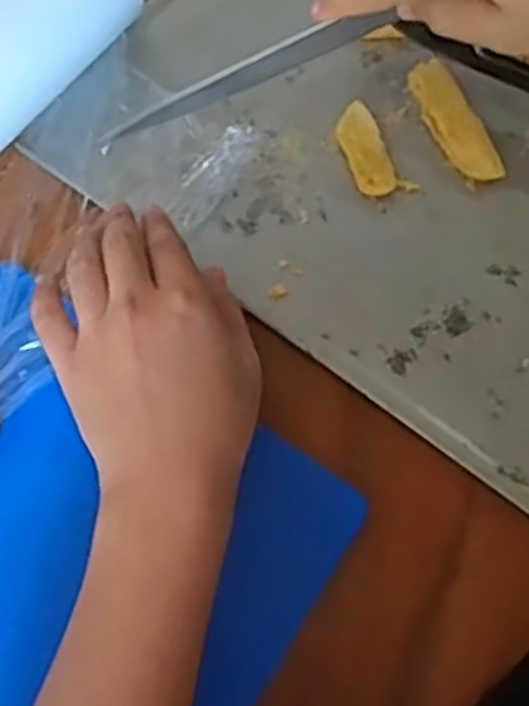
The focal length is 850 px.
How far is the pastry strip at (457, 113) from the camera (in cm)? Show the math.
Endpoints: (416, 65), (490, 183)
True size ≈ 8.3 cm
Apparent size = √((490 − 416)² + (183 − 65)²) = 139 px
Distance from the camera = focal length × true size ÷ apparent size = 850 × 8.3 ÷ 139 = 50.8 cm
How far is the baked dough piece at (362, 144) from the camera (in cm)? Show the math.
Endpoints: (346, 107), (386, 197)
True size ≈ 5.8 cm
Apparent size = √((386 − 346)² + (197 − 107)²) = 98 px
Distance from the camera = focal length × true size ÷ apparent size = 850 × 5.8 ÷ 98 = 50.3 cm
